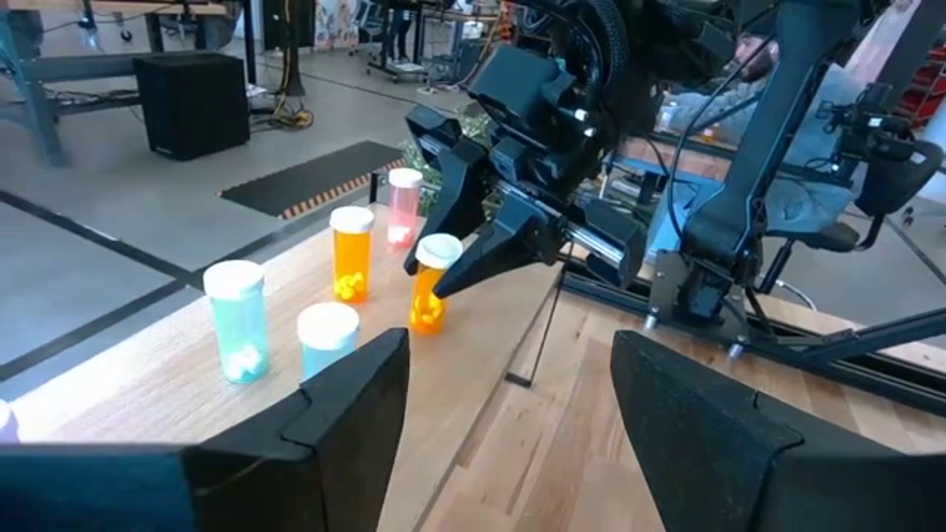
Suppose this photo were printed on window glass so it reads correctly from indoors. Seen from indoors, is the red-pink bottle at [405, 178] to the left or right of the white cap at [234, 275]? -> Right
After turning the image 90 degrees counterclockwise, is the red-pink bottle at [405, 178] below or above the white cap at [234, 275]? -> Above
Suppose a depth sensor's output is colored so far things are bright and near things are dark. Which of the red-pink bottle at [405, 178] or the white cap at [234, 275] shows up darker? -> The white cap
